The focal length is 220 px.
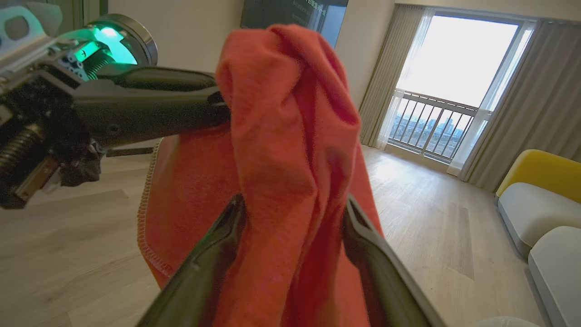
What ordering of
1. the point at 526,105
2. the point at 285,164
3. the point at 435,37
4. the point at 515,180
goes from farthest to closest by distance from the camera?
1. the point at 435,37
2. the point at 526,105
3. the point at 515,180
4. the point at 285,164

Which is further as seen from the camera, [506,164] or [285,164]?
[506,164]

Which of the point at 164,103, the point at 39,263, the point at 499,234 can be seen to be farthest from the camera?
the point at 499,234

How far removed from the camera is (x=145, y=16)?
3.732 feet

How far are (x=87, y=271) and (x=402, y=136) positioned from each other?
3.843m

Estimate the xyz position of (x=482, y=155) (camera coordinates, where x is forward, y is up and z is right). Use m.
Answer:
(2.906, 0.113, 2.534)

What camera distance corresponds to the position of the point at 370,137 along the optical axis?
3.647 meters

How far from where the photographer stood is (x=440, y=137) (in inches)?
129.68

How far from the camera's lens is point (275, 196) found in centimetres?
9.3

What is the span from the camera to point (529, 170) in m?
2.064

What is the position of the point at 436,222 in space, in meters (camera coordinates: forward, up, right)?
(1.551, -0.408, 1.023)

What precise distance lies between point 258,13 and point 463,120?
3.115 metres

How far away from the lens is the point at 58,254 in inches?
25.25

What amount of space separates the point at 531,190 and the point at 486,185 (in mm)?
1345

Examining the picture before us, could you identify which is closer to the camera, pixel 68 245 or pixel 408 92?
pixel 68 245

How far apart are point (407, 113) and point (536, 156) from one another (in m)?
1.689

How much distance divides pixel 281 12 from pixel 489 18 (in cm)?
298.4

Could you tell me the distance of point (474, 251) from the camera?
51.14 inches

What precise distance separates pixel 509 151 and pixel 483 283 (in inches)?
102.92

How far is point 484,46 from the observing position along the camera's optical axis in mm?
2877

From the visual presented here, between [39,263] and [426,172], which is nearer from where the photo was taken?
[39,263]

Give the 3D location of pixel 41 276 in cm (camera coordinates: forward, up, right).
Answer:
(56.9, -30.2, -66.2)

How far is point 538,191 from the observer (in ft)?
5.577
